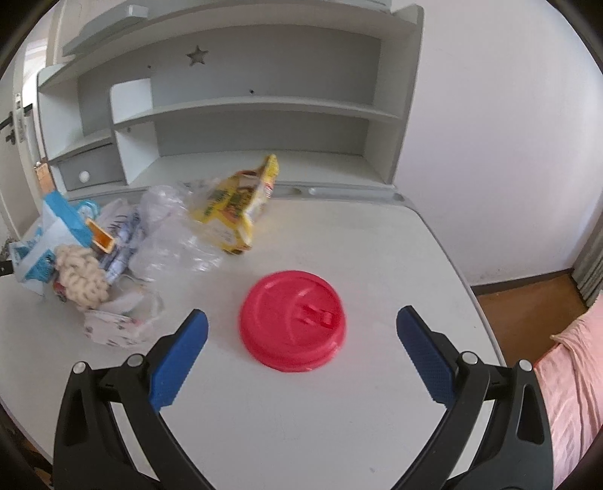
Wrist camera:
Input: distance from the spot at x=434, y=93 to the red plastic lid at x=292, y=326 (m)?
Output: 0.62m.
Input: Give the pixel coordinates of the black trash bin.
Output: The camera can't see the black trash bin from here.
